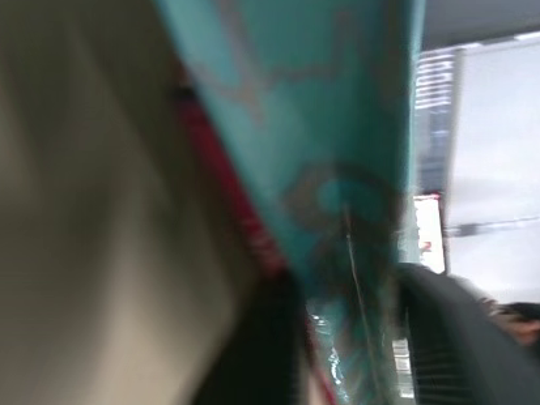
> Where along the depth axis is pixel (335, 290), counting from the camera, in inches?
around 3.7 in
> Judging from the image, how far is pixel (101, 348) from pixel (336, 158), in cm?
around 4.7 cm
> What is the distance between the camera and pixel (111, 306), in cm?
around 8.4 cm
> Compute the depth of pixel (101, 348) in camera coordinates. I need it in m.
around 0.080 m
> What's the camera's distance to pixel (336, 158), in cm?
around 7.6 cm
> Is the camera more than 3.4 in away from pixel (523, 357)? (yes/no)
no
